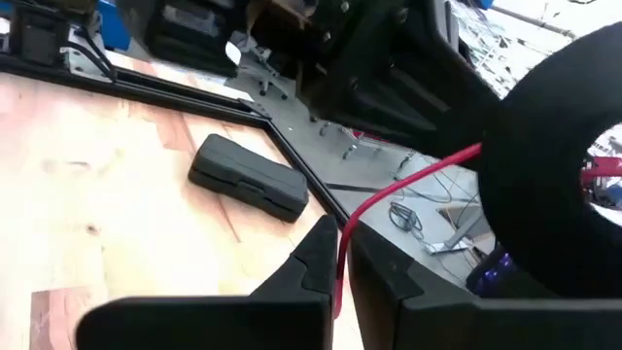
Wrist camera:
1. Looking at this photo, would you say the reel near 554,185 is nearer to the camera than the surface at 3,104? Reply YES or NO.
YES
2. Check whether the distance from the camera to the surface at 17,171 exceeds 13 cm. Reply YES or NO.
YES
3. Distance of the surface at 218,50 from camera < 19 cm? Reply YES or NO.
YES
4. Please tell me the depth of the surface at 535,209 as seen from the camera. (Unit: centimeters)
7.6 cm
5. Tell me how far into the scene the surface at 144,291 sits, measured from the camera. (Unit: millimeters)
256 mm
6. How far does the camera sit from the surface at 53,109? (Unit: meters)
0.377 m
